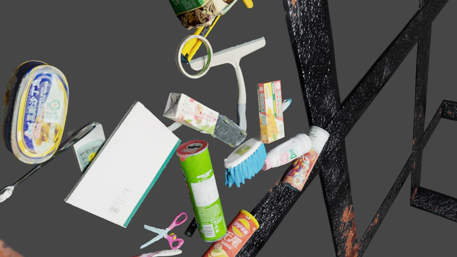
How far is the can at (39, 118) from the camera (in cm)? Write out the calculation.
Opposite edges: (41, 61), (27, 163)
Actual size parallel to the image plane ≈ 15.2 cm
Size in the image = sqrt((41 - 27)^2 + (163 - 61)^2) = 103 px
Focal length ≈ 330 px
Depth = focal length * actual size / size in the image = 330 * 15.2 / 103 = 48.7 cm
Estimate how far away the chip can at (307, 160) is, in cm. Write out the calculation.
Opposite edges: (321, 128), (290, 187)
Actual size parallel to the image plane ≈ 22.2 cm
Size in the image = sqrt((321 - 290)^2 + (187 - 128)^2) = 67 px
Depth = focal length * actual size / size in the image = 330 * 22.2 / 67 = 109.3 cm
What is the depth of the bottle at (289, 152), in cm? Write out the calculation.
Opposite edges: (261, 168), (310, 140)
Actual size parallel to the image plane ≈ 17.0 cm
Size in the image = sqrt((310 - 261)^2 + (168 - 140)^2) = 56 px
Depth = focal length * actual size / size in the image = 330 * 17.0 / 56 = 100.2 cm
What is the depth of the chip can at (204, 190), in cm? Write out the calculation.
Opposite edges: (189, 141), (218, 240)
Actual size parallel to the image plane ≈ 23.7 cm
Size in the image = sqrt((218 - 189)^2 + (240 - 141)^2) = 103 px
Depth = focal length * actual size / size in the image = 330 * 23.7 / 103 = 75.9 cm
